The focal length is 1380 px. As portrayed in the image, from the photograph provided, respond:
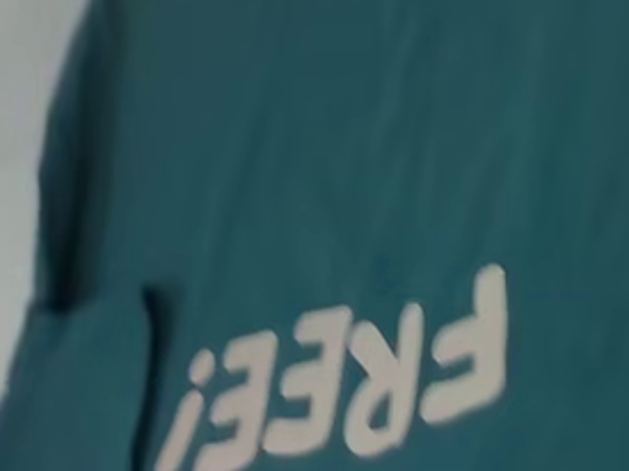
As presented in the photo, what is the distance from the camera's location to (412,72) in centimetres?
51.9

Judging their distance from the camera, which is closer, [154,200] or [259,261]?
[259,261]

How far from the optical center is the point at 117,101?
2.370ft

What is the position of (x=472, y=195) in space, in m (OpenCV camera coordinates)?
(0.052, -0.013, 0.459)

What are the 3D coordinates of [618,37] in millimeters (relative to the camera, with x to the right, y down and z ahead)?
(96, -63, 433)

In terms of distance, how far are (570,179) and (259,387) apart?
0.490 ft

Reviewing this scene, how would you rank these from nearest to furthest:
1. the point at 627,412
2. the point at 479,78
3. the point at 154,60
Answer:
the point at 627,412, the point at 479,78, the point at 154,60

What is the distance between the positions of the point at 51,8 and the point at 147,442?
0.400 metres

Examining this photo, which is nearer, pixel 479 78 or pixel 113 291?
pixel 479 78

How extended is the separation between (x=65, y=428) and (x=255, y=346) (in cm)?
12.5

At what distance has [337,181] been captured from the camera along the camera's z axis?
0.528m

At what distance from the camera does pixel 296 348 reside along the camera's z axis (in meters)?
0.501

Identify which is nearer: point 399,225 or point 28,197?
point 399,225

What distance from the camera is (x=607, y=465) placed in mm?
363

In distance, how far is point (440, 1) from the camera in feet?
1.726

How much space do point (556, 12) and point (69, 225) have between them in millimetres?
303

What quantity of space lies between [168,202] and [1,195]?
203mm

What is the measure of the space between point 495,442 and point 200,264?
8.41 inches

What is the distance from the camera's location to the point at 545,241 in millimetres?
419

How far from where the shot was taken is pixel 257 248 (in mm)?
552

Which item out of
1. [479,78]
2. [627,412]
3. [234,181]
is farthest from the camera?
[234,181]

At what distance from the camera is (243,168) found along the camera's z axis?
59.0cm

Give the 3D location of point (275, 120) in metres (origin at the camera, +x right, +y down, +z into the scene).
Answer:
(-0.016, -0.048, 0.585)
